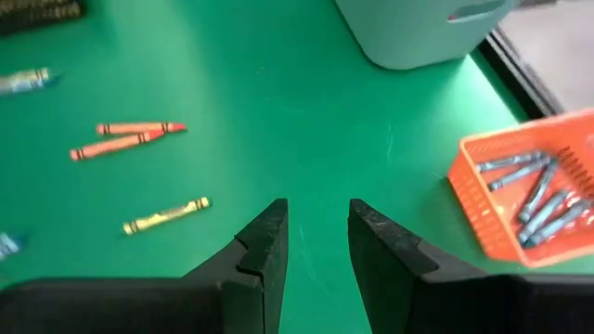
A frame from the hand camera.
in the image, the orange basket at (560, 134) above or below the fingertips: above
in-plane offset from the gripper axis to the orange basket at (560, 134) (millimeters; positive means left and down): -256, 22
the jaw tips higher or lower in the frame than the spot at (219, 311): higher
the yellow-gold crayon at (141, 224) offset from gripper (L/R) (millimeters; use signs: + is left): 152
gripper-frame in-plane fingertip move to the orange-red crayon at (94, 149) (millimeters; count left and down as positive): 218, 38
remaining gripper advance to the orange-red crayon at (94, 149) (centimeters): 19.8
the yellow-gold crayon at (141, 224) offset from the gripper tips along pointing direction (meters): 0.145
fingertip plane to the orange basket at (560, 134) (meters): 0.196
